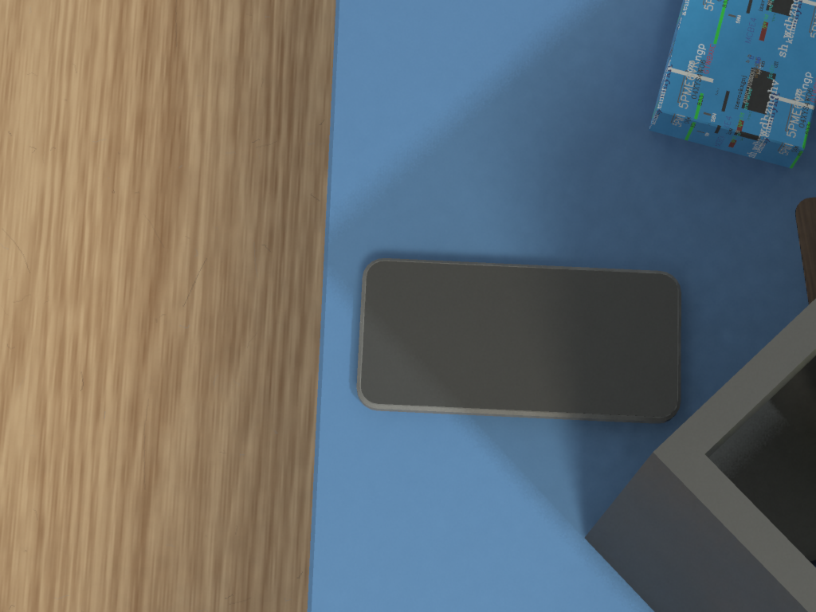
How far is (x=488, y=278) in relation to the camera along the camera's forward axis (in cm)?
86.9

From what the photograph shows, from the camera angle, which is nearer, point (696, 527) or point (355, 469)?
point (696, 527)

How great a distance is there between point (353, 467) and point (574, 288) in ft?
0.450

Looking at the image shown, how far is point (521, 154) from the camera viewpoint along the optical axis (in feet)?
2.936

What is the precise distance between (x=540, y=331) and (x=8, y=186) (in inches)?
32.09

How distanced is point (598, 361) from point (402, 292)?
10.0 cm

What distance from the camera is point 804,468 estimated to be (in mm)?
851

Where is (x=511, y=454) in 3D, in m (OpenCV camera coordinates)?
(0.049, 0.071, 0.855)

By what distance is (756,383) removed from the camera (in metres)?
0.639

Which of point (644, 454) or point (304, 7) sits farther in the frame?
point (304, 7)

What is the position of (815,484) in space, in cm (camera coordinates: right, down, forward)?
(19.2, 8.4, 84.9)

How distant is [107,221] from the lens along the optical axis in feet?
5.087

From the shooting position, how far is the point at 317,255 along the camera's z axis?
1.545 m

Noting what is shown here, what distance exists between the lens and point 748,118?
34.31 inches

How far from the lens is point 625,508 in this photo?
73.1 centimetres

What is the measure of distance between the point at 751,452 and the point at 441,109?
227 mm

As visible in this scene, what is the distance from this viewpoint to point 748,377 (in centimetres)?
63.9

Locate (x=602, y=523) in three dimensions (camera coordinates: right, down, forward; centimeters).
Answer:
(8.5, 9.5, 78.7)

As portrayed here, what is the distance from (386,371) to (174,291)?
706 mm

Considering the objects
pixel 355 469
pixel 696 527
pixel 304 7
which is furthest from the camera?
pixel 304 7

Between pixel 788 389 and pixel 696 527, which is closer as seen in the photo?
pixel 696 527

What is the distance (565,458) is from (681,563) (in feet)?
0.469

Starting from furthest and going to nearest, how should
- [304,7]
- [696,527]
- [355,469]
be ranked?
[304,7] > [355,469] > [696,527]
